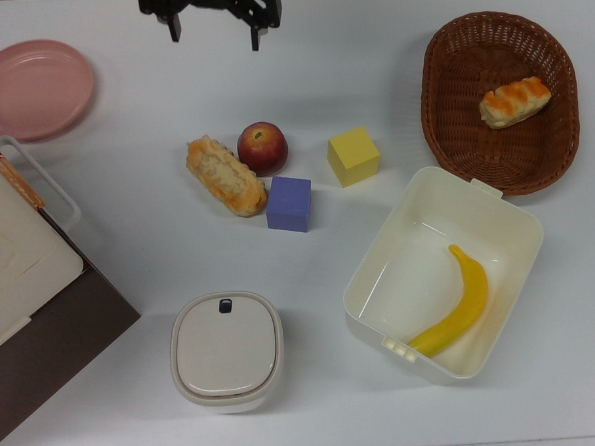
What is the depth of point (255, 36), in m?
0.662
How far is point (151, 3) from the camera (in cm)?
62.8
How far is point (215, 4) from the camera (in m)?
0.623
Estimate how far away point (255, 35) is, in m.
0.662
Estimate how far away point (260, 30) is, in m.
0.658
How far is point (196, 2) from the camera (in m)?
0.622
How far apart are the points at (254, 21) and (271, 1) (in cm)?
3.9
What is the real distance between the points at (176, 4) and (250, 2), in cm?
7.9
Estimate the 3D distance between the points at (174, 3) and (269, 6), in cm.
10.0
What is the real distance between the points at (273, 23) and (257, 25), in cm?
1.9
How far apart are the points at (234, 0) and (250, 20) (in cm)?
2.9
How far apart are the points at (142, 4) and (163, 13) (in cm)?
2.2
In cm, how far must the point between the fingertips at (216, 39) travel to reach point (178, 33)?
4.4
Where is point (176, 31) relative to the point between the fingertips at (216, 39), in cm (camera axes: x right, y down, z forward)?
-4.3, -0.5, -1.5
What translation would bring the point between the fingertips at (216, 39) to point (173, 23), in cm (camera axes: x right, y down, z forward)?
-4.2, -0.9, -3.1
